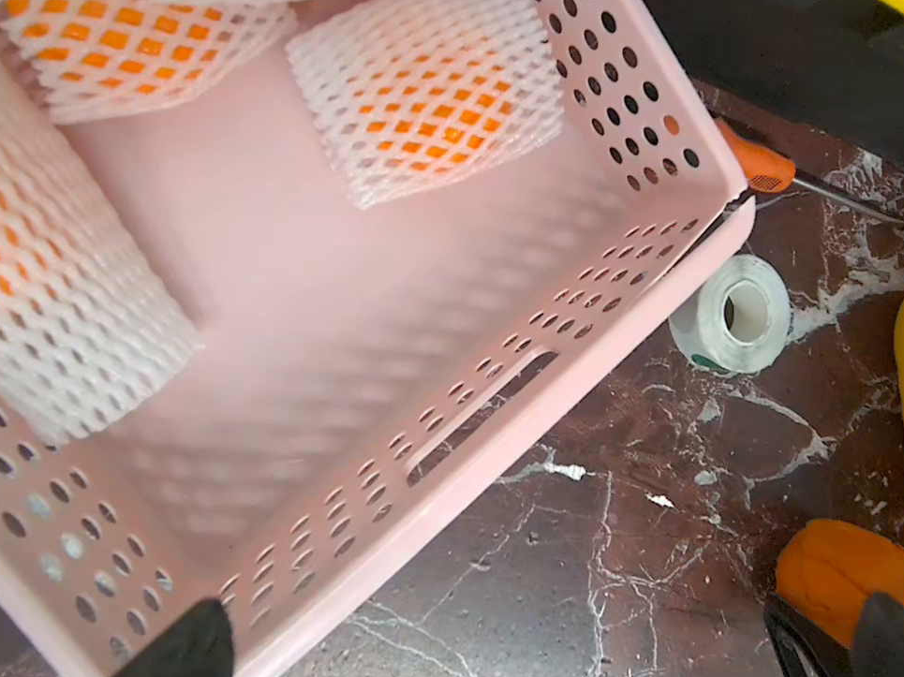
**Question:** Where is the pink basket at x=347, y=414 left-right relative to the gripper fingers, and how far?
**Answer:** 0.081 m left, more or less.

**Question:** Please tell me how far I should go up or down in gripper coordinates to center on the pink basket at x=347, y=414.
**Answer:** Go 0.083 m down.

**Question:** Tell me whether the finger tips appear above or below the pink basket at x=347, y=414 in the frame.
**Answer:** In the frame, the finger tips are below the pink basket at x=347, y=414.

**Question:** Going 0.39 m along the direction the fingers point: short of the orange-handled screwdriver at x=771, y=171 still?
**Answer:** no

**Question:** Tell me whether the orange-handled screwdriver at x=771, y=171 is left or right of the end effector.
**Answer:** Easy: right.

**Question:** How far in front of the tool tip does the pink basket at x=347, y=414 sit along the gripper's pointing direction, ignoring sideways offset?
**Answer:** Estimated 0.147 m.

